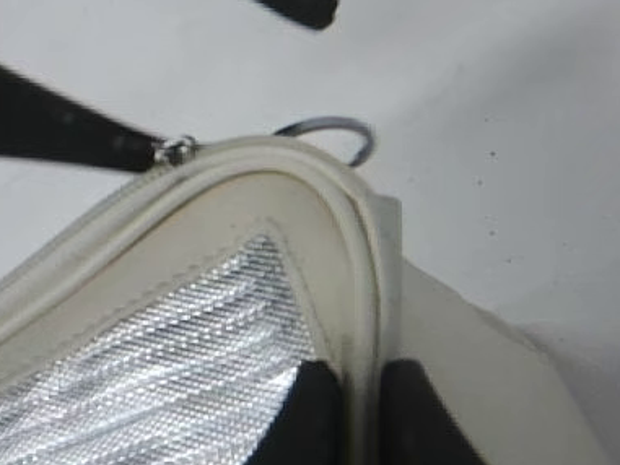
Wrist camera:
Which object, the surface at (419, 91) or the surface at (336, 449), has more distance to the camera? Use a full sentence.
From the camera's viewpoint, the farther of the surface at (419, 91) and the surface at (336, 449) is the surface at (419, 91).
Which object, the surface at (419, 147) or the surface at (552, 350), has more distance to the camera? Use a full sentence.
From the camera's viewpoint, the farther of the surface at (419, 147) and the surface at (552, 350) is the surface at (419, 147).
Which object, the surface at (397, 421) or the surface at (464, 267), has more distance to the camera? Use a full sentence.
From the camera's viewpoint, the farther of the surface at (397, 421) and the surface at (464, 267) is the surface at (464, 267).
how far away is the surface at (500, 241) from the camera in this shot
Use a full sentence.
The distance from the camera to the surface at (500, 241) is 23.9 cm.
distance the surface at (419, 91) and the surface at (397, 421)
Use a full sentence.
The vector from the surface at (419, 91) to the surface at (397, 421) has a length of 19.6 cm.
